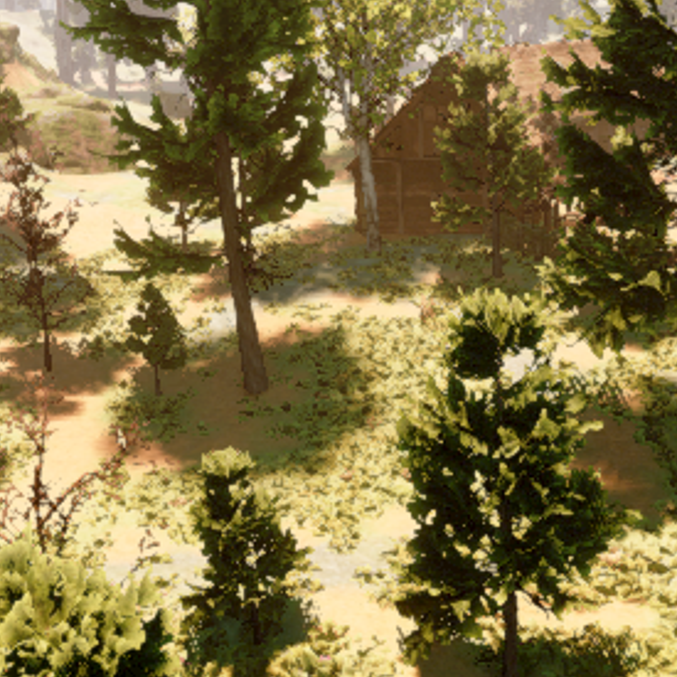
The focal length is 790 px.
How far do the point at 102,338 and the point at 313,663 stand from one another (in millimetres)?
18778

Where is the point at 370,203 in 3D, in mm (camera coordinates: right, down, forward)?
(1378, -6185, 34483)

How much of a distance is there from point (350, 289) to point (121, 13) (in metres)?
14.4

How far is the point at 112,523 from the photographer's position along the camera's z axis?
20.0 m

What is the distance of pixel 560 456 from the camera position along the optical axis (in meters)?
10.6

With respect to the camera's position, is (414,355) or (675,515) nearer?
(675,515)

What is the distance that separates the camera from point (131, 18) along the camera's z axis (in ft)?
66.6

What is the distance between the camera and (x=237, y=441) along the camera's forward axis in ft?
76.7

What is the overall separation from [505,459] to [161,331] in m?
15.9

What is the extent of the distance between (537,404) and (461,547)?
6.62 m

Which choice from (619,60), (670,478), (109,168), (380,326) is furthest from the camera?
(109,168)

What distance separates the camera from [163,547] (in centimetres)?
1889

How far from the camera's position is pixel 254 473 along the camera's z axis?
21.8 meters

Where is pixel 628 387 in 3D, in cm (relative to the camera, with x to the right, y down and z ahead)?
(800, 117, 2260)

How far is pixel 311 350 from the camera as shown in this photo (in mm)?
27345

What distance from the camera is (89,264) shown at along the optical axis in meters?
35.4

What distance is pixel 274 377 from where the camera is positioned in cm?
2623

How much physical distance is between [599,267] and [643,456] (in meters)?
5.67

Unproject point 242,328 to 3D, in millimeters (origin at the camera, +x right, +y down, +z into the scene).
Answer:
(-3062, -471, 24923)

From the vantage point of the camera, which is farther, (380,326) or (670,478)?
(380,326)

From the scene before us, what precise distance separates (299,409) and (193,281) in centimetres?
1079

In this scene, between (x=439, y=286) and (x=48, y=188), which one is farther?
(x=48, y=188)

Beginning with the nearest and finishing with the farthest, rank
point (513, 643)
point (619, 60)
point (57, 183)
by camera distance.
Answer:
point (513, 643), point (619, 60), point (57, 183)
